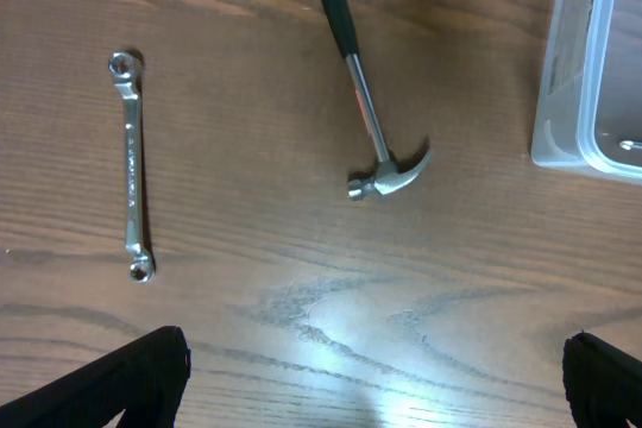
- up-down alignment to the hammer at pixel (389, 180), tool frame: Down 2.7 cm.
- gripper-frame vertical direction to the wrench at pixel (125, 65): Up.
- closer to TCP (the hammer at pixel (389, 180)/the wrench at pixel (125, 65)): The hammer.
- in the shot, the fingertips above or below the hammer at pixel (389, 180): Below.
